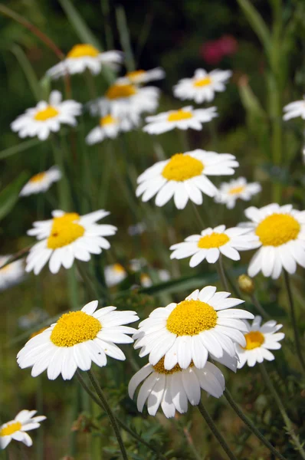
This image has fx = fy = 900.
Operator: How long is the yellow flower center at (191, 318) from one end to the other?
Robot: Somewhere around 1.5 centimeters.
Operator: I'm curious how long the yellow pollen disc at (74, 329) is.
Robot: Around 1.5 centimeters long.
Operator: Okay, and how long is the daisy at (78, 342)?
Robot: Approximately 3.7 centimeters.
